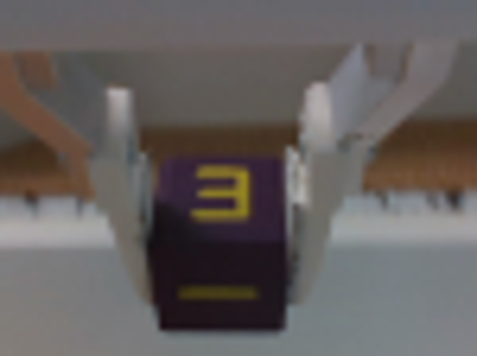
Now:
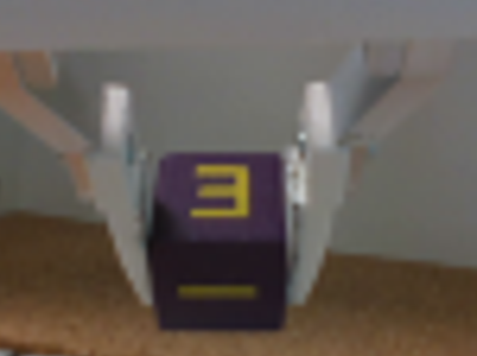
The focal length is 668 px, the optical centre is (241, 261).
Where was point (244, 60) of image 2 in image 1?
out of view
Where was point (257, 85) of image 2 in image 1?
out of view
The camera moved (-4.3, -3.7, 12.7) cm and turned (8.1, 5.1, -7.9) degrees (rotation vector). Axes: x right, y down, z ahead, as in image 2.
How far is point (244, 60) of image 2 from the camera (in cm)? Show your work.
In image 1: out of view, so can't triangulate
Estimated depth ≈ 49.1 cm
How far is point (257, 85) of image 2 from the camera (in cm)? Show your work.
In image 1: out of view, so can't triangulate
Estimated depth ≈ 49.1 cm
